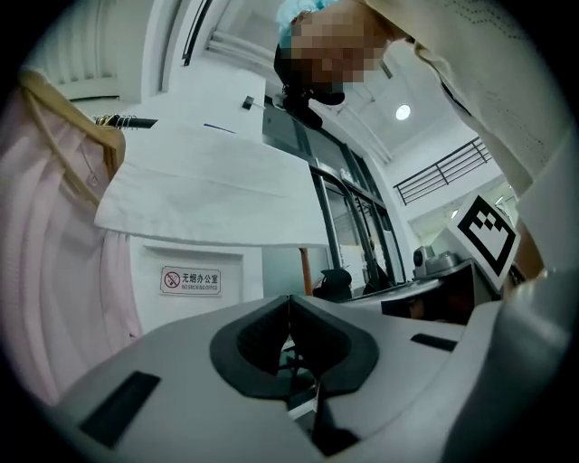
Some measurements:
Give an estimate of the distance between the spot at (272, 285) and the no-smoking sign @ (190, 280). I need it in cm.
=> 65.5
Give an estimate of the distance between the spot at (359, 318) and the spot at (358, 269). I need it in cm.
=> 188.4
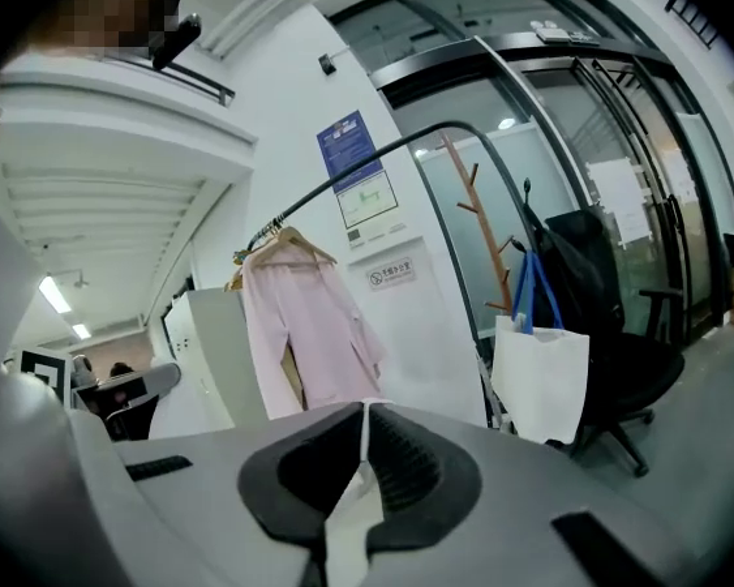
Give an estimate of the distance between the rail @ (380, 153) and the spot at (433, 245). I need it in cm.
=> 49.1
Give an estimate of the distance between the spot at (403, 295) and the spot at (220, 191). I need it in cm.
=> 182.2
